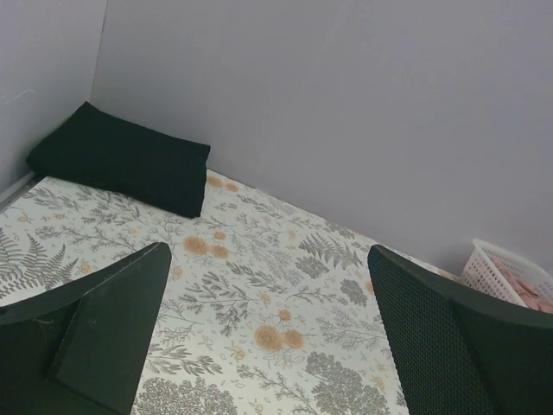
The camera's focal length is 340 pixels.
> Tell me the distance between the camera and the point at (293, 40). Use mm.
Estimated at 622 millimetres.
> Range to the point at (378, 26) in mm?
Looks like 606 millimetres.
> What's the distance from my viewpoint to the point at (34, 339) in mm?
It's 66 millimetres away.
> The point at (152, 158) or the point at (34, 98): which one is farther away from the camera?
The point at (152, 158), I'd say.
